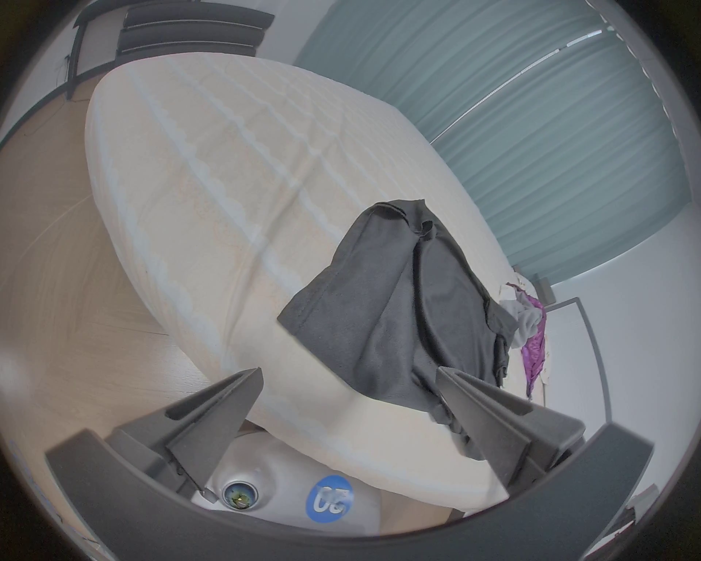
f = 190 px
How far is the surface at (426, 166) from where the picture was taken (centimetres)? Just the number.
58.2
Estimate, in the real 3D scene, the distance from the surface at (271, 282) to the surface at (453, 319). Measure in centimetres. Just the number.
26.9
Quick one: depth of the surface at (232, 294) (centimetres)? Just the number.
11.8
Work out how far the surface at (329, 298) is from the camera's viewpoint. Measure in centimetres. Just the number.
15.9
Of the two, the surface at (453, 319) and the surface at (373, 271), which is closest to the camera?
surface at (373, 271)
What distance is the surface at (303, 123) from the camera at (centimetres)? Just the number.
23.9
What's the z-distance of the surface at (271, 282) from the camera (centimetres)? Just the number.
13.7
